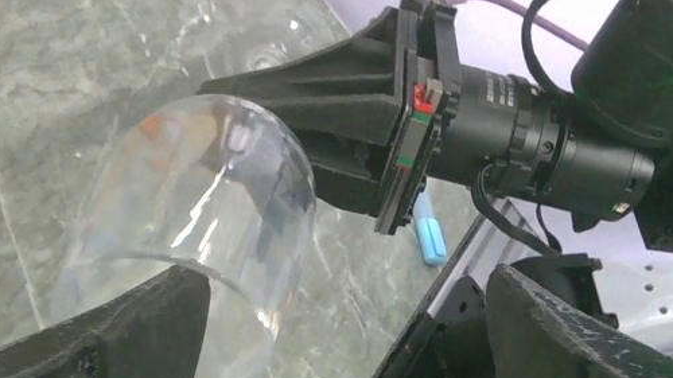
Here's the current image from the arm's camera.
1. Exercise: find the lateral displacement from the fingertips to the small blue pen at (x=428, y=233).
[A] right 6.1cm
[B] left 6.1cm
A
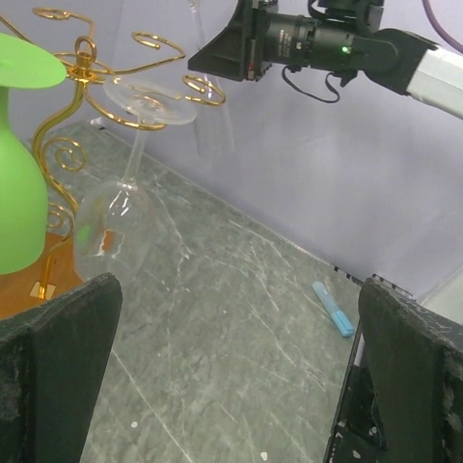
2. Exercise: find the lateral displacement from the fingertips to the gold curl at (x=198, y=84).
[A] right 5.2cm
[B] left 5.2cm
B
